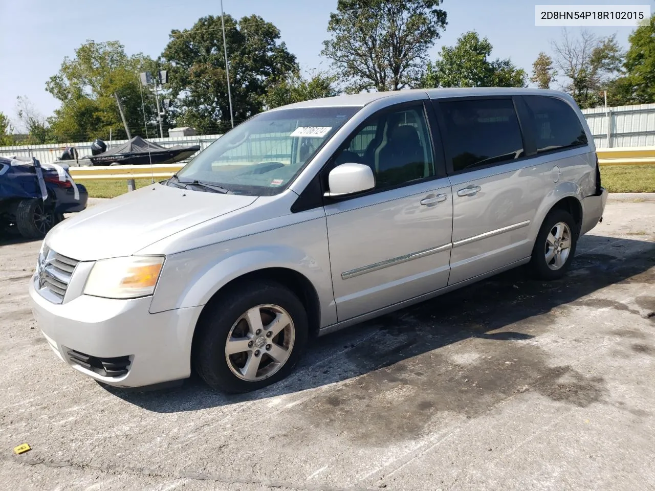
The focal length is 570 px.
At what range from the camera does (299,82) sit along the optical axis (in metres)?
34.2

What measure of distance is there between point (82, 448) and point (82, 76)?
245ft

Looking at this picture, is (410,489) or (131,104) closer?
(410,489)

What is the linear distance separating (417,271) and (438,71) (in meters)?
38.9

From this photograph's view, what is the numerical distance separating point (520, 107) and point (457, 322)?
207 cm

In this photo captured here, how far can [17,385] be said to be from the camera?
3.86 meters

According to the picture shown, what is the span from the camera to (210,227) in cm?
332

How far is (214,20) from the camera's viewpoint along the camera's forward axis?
6200 cm

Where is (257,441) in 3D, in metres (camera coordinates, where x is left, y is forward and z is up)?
(0.37, 3.04, -1.04)

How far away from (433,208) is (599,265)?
2932 millimetres

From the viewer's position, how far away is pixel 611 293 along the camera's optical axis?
17.2ft

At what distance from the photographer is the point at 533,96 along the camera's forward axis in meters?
5.37

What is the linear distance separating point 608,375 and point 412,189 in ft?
5.81

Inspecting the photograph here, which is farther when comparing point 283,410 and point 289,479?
point 283,410

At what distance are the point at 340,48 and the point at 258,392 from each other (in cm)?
4556

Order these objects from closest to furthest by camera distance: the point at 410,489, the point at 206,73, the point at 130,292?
the point at 410,489 → the point at 130,292 → the point at 206,73

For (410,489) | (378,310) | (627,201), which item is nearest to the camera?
(410,489)

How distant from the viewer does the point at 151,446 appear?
3037mm

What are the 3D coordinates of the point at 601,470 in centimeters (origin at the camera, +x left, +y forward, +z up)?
(-127, 265, -104)

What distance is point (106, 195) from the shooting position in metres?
15.0

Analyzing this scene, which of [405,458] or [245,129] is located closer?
[405,458]

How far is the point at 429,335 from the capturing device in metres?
4.38

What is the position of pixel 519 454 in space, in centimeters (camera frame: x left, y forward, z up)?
(-94, 279, -102)
